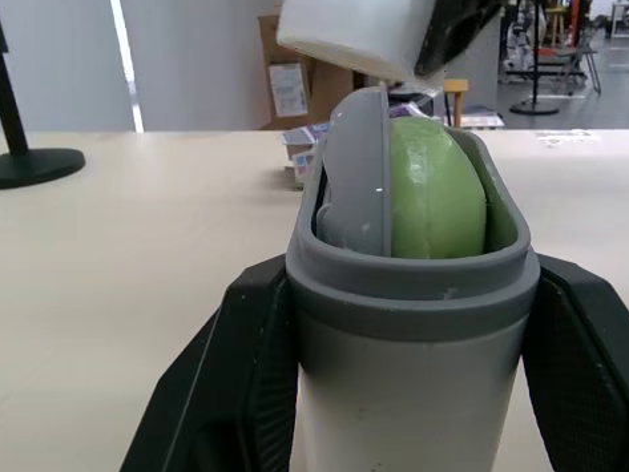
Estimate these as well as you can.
Ranking the point at <575, 142> and the point at <392, 354> by distance from the camera, which comes out farther?
(A) the point at <392, 354>
(B) the point at <575, 142>
(B) the point at <575, 142>
For this image, determine the depth of the point at <334, 144>.
(A) 264 mm
(B) 152 mm
(C) 87 mm
(D) 458 mm
(C) 87 mm
Please report the distance between the lens and the point at <492, 379>.
(A) 49 mm
(B) 133 mm
(C) 81 mm
(C) 81 mm
Estimate the real-world distance between the point at <392, 354> and the point at <221, 311>.
(A) 51 mm
(B) 13 mm
(C) 25 mm
(C) 25 mm
For the log: distance between the point at <334, 144> and the point at <182, 371>?
(A) 43 mm
(B) 82 mm
(A) 43 mm
The point at <221, 311> — depth?
(A) 492 mm
(B) 76 mm
(C) 142 mm
(D) 264 mm
(B) 76 mm
If you measured straight from the point at <150, 419> to the point at <575, 142> with a ruler, what would you get?
(A) 237 mm
(B) 499 mm
(C) 112 mm
(B) 499 mm
